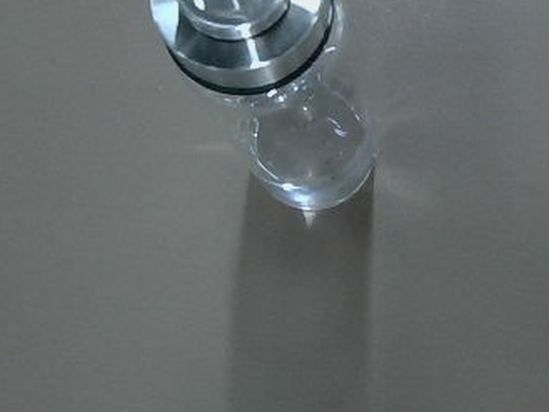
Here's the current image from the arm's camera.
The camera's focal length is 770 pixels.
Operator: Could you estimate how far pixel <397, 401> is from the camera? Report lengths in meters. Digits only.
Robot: 0.352
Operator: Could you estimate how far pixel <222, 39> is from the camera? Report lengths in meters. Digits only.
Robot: 0.218
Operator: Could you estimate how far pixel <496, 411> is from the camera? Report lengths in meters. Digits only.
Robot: 0.344
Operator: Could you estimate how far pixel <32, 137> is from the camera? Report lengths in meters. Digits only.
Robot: 0.405
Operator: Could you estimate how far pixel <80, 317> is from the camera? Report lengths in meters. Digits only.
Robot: 0.382
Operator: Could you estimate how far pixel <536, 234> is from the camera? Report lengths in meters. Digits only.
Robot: 0.355
